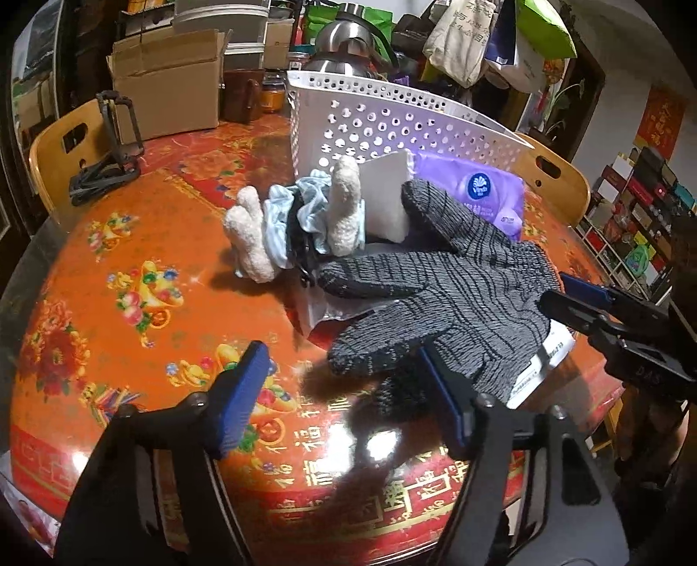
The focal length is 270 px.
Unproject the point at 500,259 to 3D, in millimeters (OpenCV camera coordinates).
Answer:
(112, -12, 165)

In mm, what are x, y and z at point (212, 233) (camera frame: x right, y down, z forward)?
(-119, -40, 228)

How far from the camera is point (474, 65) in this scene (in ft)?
2.08

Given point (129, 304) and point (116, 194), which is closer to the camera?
point (129, 304)

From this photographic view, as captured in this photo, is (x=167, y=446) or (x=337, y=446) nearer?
(x=167, y=446)

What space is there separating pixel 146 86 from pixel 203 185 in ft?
0.93

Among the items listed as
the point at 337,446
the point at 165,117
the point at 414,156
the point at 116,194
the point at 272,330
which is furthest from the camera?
the point at 165,117

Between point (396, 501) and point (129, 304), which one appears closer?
point (396, 501)

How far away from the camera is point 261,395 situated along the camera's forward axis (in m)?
0.15

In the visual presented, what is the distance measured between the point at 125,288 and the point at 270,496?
188 millimetres

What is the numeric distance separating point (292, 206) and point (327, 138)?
0.282 feet

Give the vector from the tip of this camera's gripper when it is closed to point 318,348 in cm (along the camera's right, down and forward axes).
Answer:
(-1.5, 1.3, 4.3)

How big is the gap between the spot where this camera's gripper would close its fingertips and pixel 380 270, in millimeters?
52

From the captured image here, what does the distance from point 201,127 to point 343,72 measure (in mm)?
288

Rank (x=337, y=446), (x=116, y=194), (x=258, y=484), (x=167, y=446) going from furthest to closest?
(x=116, y=194) > (x=337, y=446) > (x=258, y=484) > (x=167, y=446)

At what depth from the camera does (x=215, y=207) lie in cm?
25.5

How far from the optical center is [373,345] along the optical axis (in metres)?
0.13

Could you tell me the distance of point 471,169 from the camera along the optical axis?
0.17 m

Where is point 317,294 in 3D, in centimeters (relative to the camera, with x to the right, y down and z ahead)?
(-1.4, 1.2, 16.4)

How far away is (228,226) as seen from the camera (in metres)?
0.15

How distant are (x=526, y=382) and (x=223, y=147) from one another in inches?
18.07

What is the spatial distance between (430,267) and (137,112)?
0.54 meters

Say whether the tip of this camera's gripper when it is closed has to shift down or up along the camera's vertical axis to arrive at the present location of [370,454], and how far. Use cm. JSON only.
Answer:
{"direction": "down", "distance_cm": 6.9}

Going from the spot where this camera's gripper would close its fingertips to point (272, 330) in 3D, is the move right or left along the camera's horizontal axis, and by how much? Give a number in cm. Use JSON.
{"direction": "left", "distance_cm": 4.6}

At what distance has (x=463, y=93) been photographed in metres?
0.79

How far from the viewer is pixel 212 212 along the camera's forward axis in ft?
0.81

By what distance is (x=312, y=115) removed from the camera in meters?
0.20
